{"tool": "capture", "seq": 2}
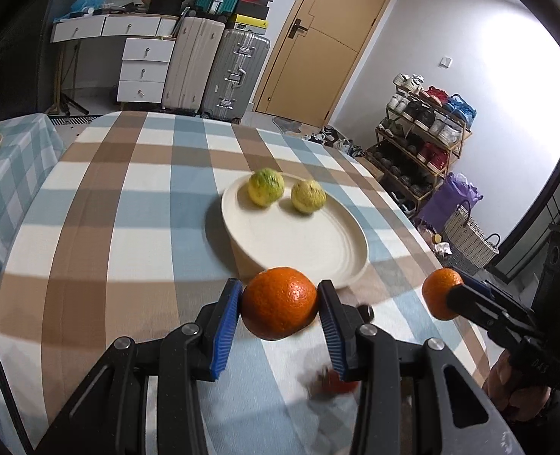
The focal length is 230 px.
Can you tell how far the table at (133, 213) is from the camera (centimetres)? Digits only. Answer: 25.2
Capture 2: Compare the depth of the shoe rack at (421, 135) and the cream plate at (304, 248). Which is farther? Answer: shoe rack
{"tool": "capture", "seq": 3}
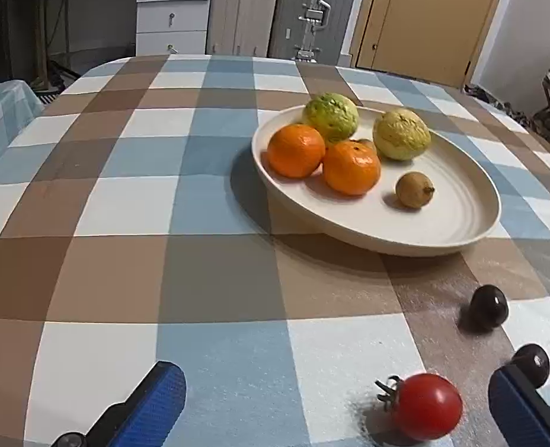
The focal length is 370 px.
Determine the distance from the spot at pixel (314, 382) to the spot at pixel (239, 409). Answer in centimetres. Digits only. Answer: 4.2
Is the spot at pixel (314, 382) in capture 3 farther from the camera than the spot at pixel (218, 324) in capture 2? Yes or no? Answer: Yes
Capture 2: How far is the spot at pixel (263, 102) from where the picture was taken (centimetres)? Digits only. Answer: 240.0
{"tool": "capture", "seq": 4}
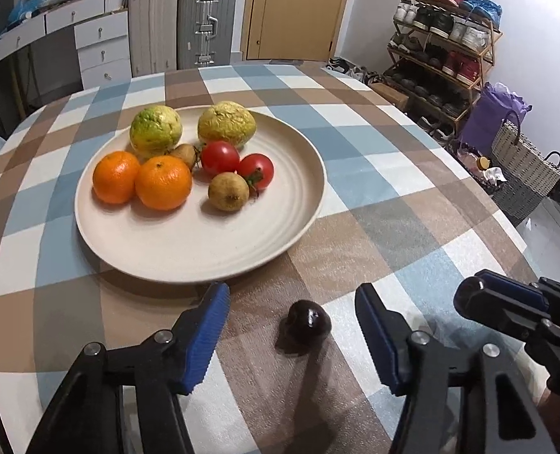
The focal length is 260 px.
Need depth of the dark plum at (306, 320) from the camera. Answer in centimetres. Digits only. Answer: 14.2
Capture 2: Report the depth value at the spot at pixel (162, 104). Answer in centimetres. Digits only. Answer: 145.5
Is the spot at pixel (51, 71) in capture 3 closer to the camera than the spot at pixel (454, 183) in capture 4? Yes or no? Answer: No
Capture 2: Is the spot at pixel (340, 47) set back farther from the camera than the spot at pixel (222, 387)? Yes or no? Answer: Yes
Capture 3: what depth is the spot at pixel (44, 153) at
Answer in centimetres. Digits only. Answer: 32.0
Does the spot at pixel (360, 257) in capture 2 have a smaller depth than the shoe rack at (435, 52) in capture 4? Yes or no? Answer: Yes
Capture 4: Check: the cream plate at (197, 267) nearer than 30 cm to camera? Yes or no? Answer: Yes
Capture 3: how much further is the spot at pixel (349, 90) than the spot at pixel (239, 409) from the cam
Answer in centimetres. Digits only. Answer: 36.3
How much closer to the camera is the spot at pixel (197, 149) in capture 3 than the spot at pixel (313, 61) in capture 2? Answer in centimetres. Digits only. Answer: 183.3
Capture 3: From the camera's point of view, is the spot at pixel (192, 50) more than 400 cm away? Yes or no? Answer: No
